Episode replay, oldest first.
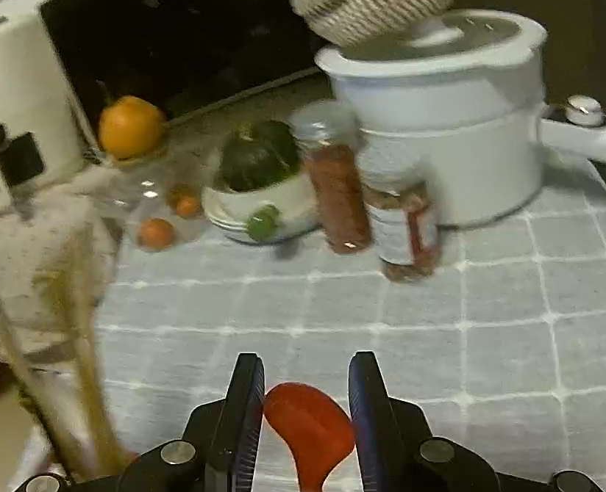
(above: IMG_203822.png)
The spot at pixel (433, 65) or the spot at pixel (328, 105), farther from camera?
Of the two, the spot at pixel (433, 65) and the spot at pixel (328, 105), the farther is the spot at pixel (328, 105).
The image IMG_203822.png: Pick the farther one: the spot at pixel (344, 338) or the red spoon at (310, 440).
From the camera's viewpoint, the farther of the spot at pixel (344, 338) and the red spoon at (310, 440) is the spot at pixel (344, 338).
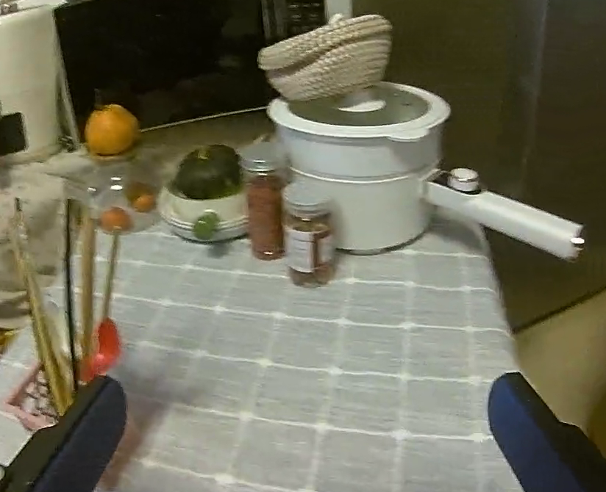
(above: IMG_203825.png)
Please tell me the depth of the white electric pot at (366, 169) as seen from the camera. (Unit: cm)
The white electric pot at (366, 169) sits 51.6 centimeters from the camera.
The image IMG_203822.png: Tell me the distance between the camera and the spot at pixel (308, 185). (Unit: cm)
From where the picture was taken, the spot at pixel (308, 185) is about 47.0 centimeters away.
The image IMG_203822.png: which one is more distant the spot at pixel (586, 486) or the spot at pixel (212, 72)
When the spot at pixel (586, 486) and the spot at pixel (212, 72) are compared by camera distance, the farther is the spot at pixel (212, 72).
